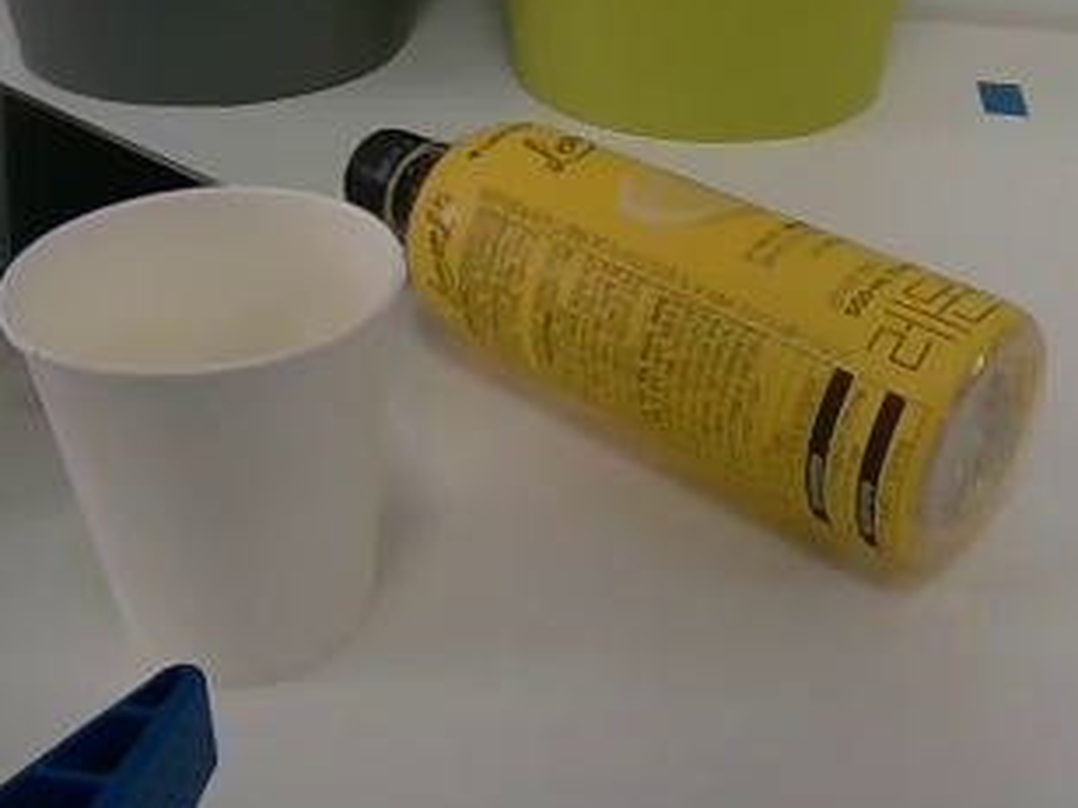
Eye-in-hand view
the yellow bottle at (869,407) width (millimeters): 62
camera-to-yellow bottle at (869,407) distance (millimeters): 292
